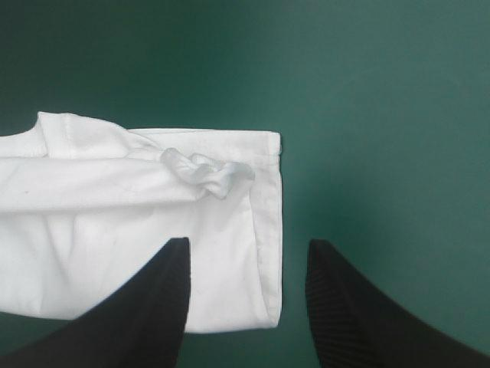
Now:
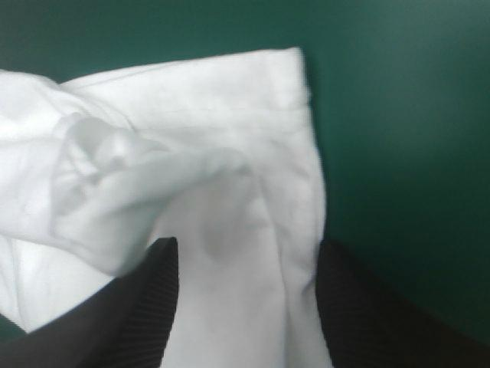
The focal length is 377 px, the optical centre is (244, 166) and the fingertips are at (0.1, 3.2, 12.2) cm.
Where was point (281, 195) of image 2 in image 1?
[259, 194]
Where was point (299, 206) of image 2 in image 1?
[270, 198]
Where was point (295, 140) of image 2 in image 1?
[273, 168]
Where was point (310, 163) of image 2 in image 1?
[277, 179]
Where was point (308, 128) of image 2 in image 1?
[278, 164]
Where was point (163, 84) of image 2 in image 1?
[206, 139]
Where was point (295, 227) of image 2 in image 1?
[266, 207]
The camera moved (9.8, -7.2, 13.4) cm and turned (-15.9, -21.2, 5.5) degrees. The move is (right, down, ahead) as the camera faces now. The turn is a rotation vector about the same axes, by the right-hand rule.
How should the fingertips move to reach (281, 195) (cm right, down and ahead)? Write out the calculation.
Same point in image 1: (259, 194)
Lens distortion: small
Without the rotation = (259, 194) rotated by (15.9, 21.2, -5.5) degrees = (408, 76)
Shift in x = 408 - 281 = 127 px
Pixels from centre = 408 - 244 = 164 px
Depth = (focal length × move right - pixels from centre × move ahead) / shift = (377 × 9.8 - 164 × 13.4) / 127 = (3694.6 - 2197.6) / 127 = 1497 / 127 = 11.8 cm
Right of the camera = (x - centre x) × depth / focal length = (281 - 244) × 11.8 / 377 = 1.2 cm
Down from the camera = (y - centre y) × depth / focal length = (195 - 166) × 11.8 / 377 = 0.9 cm
Offset = (right, down, depth) - fingertips = (1.2, 0.9, 11.8) - (0.1, 3.2, 12.2) = (1.1, -2.3, -0.4) cm
Between the fingers? no
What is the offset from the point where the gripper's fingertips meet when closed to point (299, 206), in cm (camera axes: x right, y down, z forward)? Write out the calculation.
Same point in image 1: (270, 198)
Lens distortion: small
Without the rotation = (270, 198) rotated by (15.9, 21.2, -5.5) degrees = (422, 79)
Shift in y = 79 - 206 = -127 px
Pixels from centre = 79 - 166 = -87 px
Depth = (focal length × move down - pixels from centre × move ahead) / shift = (377 × (-7.2) - (-87) × 13.4) / (-127) = (-2714.4 - (-1165.8)) / (-127) = -1548.6 / (-127) = 12.2 cm
Right of the camera = (x - centre x) × depth / focal length = (299 - 244) × 12.2 / 377 = 1.8 cm
Down from the camera = (y - centre y) × depth / focal length = (206 - 166) × 12.2 / 377 = 1.3 cm
Offset = (right, down, depth) - fingertips = (1.8, 1.3, 12.2) - (0.1, 3.2, 12.2) = (1.7, -1.9, 0.0) cm
Between the fingers? no
